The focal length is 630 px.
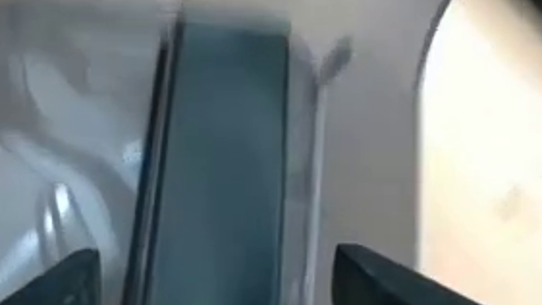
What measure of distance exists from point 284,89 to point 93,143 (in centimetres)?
6.7

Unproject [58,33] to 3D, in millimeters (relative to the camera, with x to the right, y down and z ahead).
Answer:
(-69, -39, 196)

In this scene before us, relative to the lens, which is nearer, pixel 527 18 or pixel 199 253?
pixel 199 253

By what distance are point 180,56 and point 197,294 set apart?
0.194ft

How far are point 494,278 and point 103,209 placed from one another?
126mm

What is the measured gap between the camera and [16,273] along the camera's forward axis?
0.174 metres

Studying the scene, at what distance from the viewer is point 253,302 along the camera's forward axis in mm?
133

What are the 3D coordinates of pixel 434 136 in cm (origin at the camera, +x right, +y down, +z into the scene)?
(5.3, -0.5, 22.2)

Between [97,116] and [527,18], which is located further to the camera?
[527,18]

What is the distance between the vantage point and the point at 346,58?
0.719ft

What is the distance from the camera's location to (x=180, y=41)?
157 millimetres

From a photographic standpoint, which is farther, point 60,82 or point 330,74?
point 330,74

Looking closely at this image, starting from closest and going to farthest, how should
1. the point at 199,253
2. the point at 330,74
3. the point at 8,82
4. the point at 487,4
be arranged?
the point at 199,253 → the point at 8,82 → the point at 330,74 → the point at 487,4

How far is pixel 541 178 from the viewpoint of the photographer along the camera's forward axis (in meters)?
0.228

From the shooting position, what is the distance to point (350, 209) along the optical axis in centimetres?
20.5

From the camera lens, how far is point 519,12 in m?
0.243

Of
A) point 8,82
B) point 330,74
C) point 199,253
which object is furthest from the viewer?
point 330,74

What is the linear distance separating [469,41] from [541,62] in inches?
1.04

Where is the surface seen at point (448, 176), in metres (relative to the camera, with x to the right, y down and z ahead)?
(0.057, 0.008, 0.220)

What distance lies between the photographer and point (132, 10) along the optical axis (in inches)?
8.03

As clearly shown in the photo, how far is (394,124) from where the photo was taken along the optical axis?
218 millimetres

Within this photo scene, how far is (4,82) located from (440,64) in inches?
5.80

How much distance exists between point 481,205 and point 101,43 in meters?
0.135
